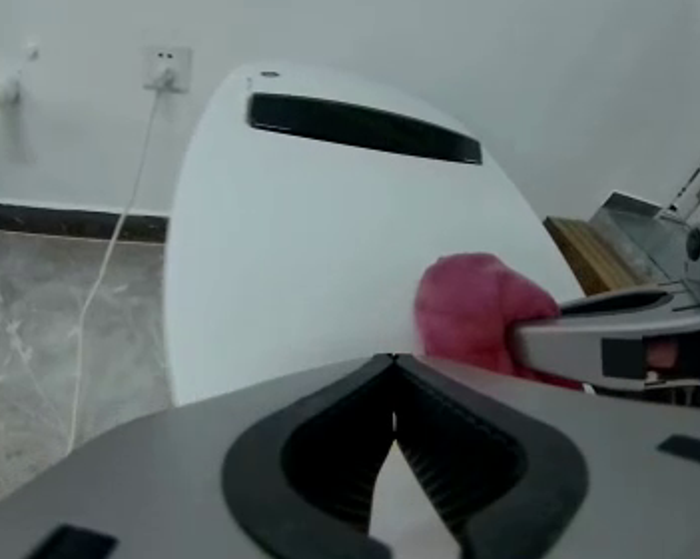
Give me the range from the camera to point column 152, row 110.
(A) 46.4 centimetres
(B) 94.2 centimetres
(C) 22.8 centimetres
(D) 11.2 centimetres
A
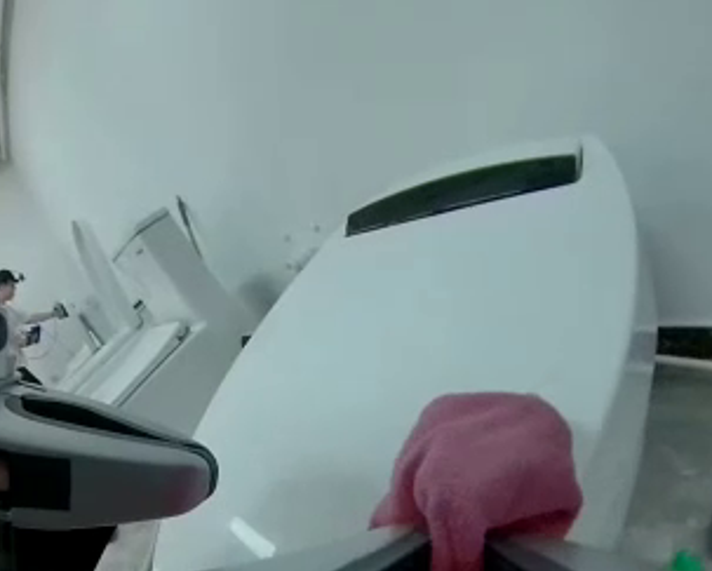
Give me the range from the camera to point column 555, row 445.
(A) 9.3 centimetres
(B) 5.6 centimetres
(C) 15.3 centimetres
A
